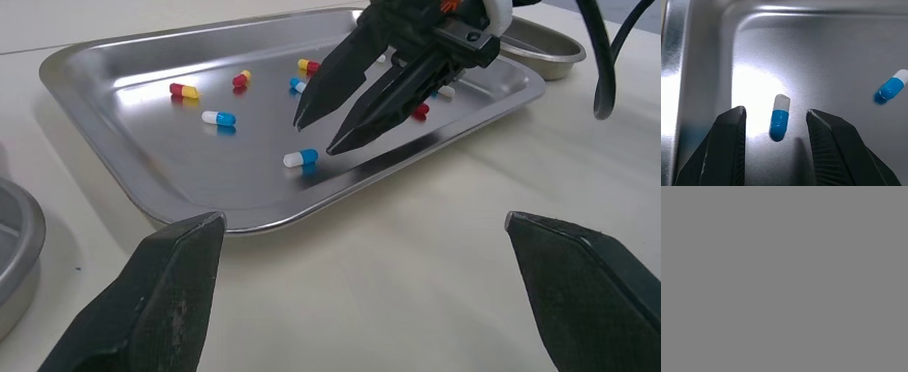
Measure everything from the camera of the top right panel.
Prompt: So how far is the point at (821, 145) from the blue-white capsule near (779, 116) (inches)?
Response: 1.6 inches

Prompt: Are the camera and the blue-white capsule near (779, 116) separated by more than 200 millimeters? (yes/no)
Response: no

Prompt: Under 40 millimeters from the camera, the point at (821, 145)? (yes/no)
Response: no

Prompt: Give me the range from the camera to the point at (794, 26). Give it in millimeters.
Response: 148 millimeters

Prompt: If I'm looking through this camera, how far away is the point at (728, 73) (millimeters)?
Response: 129 millimeters

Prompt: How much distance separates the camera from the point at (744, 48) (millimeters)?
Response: 138 millimeters

